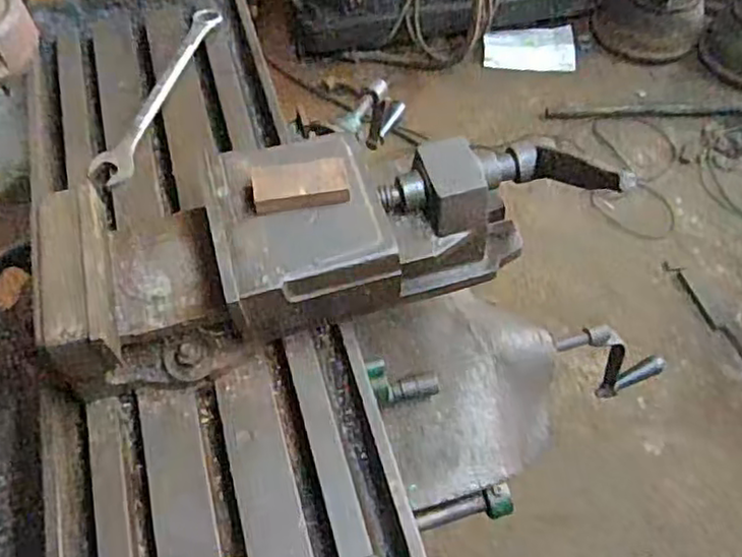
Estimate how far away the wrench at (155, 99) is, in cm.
75.3
